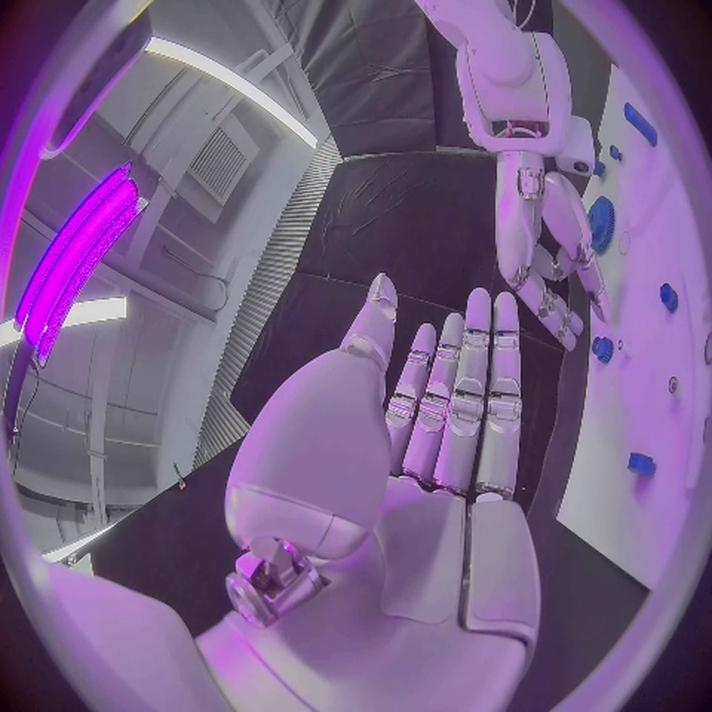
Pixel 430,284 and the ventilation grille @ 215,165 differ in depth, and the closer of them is pixel 430,284.
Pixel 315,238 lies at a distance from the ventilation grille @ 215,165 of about 1.329 m.
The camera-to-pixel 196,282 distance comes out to 1.583 m.
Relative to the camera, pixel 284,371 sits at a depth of 0.940 m.
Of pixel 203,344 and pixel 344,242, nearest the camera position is pixel 344,242.
